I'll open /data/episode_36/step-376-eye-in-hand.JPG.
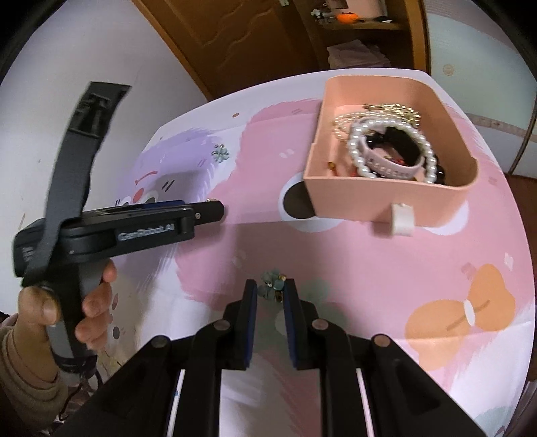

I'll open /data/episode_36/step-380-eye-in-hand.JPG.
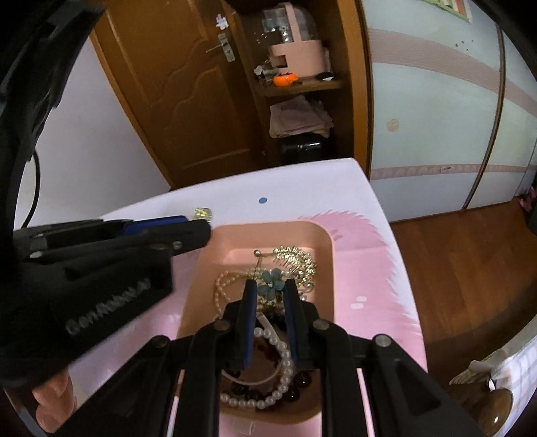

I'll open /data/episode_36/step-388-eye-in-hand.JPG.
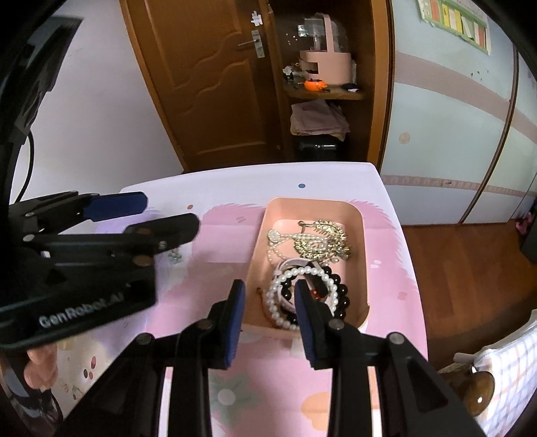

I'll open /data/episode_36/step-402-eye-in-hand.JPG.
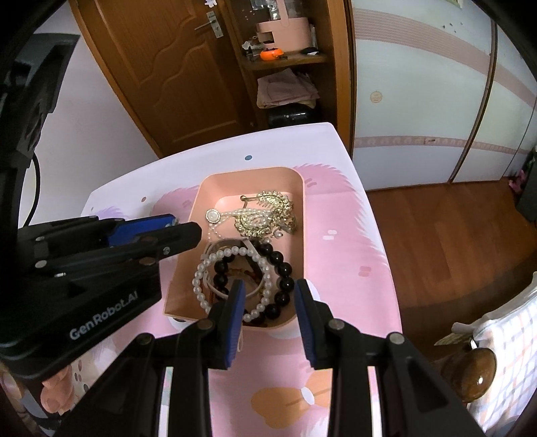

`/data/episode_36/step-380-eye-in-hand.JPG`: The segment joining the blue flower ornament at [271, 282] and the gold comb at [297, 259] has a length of 0.101 m.
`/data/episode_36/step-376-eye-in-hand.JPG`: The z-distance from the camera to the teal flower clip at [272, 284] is 0.116 m.
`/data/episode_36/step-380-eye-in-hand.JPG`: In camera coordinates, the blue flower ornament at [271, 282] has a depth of 0.117 m.
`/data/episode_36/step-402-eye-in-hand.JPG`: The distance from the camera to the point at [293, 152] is 0.308 m.
